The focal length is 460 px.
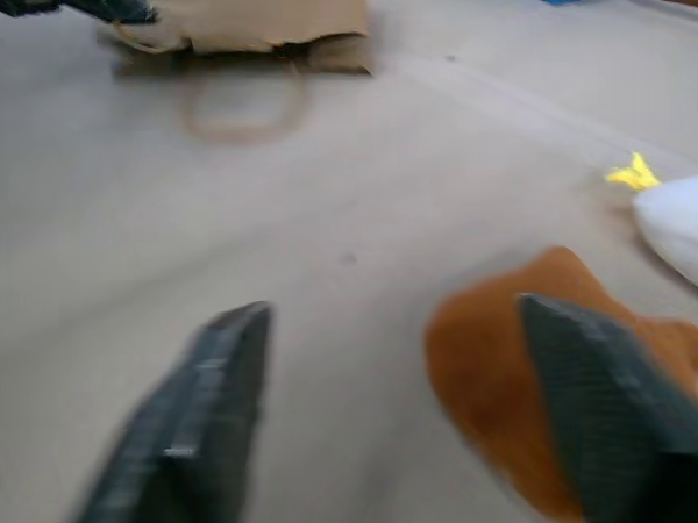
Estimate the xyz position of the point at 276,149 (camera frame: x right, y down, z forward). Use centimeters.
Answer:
(-4.0, -6.2, 25.2)

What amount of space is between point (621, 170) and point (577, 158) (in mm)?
23

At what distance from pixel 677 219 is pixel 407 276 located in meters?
0.120

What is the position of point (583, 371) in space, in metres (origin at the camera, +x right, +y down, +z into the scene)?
(0.040, 0.019, 0.077)

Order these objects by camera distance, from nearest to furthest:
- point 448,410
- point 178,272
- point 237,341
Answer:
point 237,341, point 448,410, point 178,272

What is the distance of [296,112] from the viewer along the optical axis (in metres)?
0.276

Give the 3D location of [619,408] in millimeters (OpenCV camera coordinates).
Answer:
(40, 22, 67)

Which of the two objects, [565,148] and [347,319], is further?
[565,148]

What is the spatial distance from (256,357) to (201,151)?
190 millimetres

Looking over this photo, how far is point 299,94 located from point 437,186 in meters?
0.116

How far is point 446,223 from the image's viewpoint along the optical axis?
0.701 feet

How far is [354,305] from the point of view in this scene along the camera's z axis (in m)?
0.176

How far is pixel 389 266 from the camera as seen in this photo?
19.3cm

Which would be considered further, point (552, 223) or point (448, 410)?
point (552, 223)

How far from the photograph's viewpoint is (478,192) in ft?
0.755

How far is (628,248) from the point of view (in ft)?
0.654

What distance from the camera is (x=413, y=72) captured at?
315 millimetres

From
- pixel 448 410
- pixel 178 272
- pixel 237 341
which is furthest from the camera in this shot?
pixel 178 272

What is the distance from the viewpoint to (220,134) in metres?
0.260

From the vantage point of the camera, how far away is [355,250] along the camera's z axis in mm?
200

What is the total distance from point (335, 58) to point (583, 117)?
0.167m

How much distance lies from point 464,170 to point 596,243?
75 millimetres
